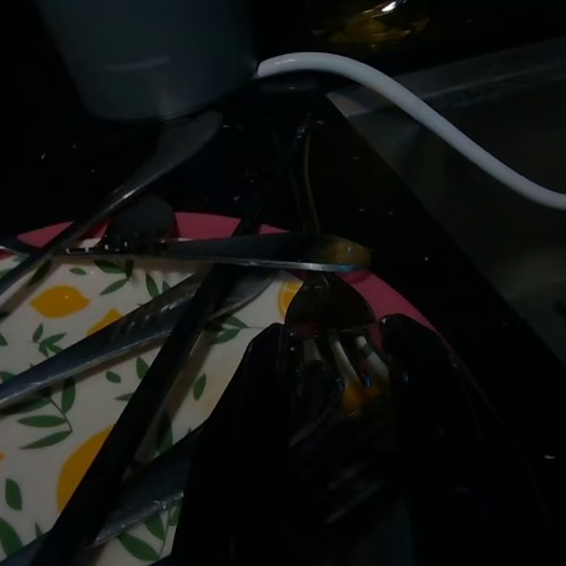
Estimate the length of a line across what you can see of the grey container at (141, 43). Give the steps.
True size ≈ 10.2 cm
Edges: (55, 43), (251, 43)
Size in pixels = 251 - 55 = 196 px
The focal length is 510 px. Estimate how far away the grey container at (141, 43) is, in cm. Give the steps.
Depth = focal length * true size / size in pixels = 510 * 10.2 / 196 = 26.5 cm
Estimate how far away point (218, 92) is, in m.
0.277
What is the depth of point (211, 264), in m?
0.148
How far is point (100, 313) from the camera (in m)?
0.150
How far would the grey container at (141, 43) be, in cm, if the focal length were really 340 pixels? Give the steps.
Depth = focal length * true size / size in pixels = 340 * 10.2 / 196 = 17.7 cm
